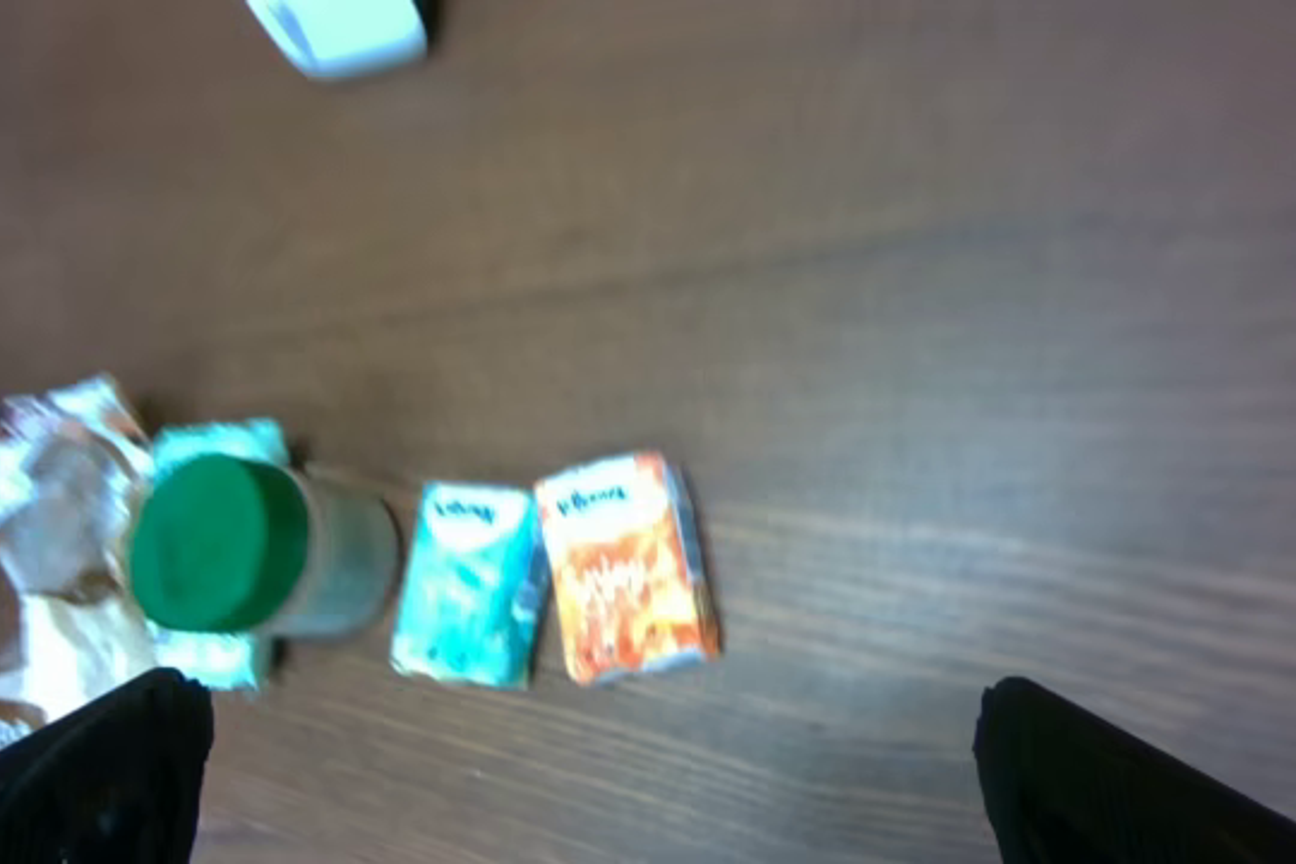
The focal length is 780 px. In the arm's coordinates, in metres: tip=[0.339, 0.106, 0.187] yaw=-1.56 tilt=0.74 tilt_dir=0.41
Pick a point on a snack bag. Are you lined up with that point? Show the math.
Snack bag: at (618, 517)
Where the gripper would land if lowered straight down: (795, 657)
Gap right in the image ≈ -0.057 m
Gap up in the image ≈ 0.049 m
Image right, in the arm's axes = (cos(yaw), sin(yaw)) = (cos(-1.56), sin(-1.56)) = (0.011, -1.000)
Image up, in the arm's axes = (-sin(yaw), cos(yaw)) = (1.000, 0.011)
Move = gap right · image right + gap up · image up = -0.057 · (0.011, -1.000) + 0.049 · (1.000, 0.011) = (0.048, 0.058) m
New position = tip + move = (0.339, 0.106) + (0.048, 0.058) = (0.387, 0.164) m
Distance to move = √(0.048² + 0.058²) = 0.075 m
Lined up (within 0.02 m)? 0.075 ≥ 0.02, so no
